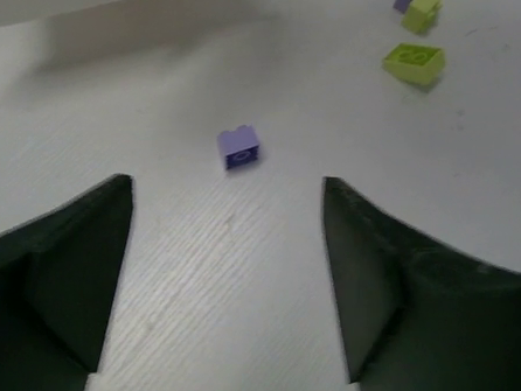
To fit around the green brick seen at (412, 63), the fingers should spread 5.5 cm.
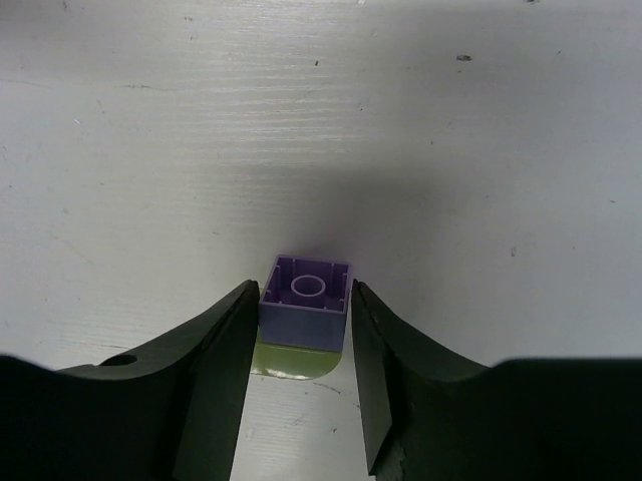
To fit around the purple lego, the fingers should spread 3.1 cm.
